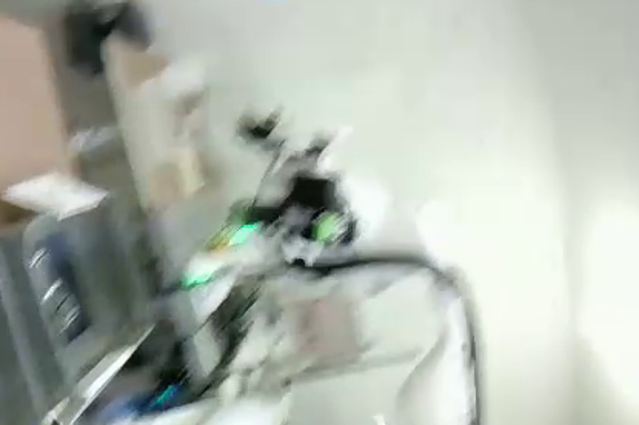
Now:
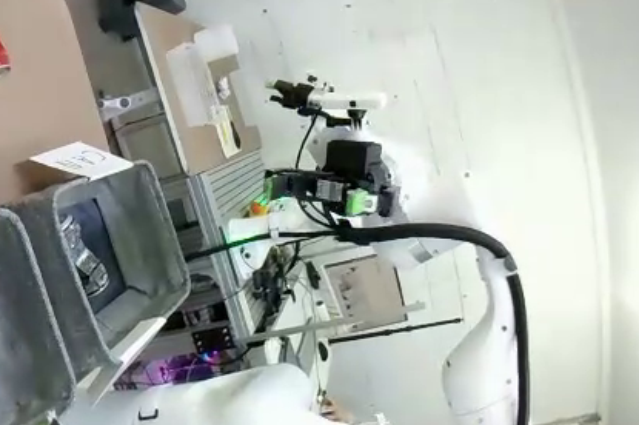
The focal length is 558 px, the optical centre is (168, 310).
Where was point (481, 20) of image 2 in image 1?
[443, 61]
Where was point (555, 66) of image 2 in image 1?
[515, 107]
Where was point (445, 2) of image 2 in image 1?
[409, 43]
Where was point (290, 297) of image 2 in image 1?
[245, 339]
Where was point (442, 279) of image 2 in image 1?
[395, 315]
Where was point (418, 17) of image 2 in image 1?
[381, 58]
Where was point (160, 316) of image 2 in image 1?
[124, 351]
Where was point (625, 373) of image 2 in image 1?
[583, 405]
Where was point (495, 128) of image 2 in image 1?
[454, 167]
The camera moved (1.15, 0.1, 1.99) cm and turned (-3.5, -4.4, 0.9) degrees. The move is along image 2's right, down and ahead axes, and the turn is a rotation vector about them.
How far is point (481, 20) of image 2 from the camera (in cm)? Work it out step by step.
In image 1: (443, 61)
Lens distortion: too large to triangulate
Depth by eye ~ 189.9 cm
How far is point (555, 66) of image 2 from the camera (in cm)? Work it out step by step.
In image 1: (515, 107)
Lens distortion: too large to triangulate
Depth by eye ~ 183.7 cm
